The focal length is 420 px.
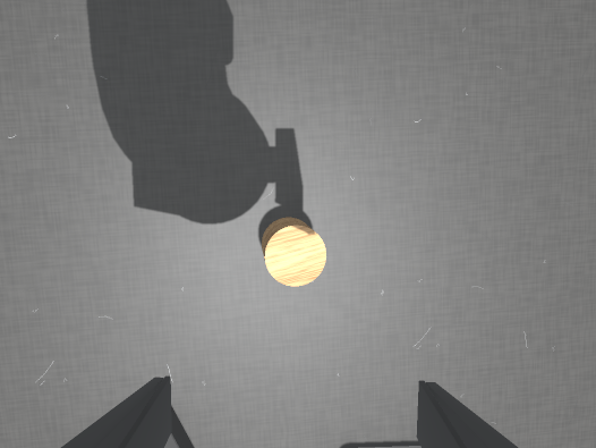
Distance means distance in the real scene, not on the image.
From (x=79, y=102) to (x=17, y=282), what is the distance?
147 millimetres

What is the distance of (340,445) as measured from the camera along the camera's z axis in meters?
0.369

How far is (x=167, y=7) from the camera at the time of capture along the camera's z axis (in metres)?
0.304

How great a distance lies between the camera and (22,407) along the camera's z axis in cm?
32.8

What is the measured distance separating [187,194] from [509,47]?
28.7cm

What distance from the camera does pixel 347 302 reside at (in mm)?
353

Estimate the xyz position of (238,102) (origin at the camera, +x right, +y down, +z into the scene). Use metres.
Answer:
(-0.046, -0.094, 0.320)

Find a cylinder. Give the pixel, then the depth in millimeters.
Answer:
[292,252], 291 millimeters

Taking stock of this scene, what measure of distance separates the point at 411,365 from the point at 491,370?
7.4cm

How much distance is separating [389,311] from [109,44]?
0.306m

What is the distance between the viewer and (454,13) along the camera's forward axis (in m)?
0.333

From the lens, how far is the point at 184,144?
319 millimetres

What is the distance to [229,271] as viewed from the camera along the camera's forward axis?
33.6cm

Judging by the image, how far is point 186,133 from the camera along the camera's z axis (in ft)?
1.043

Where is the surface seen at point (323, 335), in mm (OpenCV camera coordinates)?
(21, 94, 354)
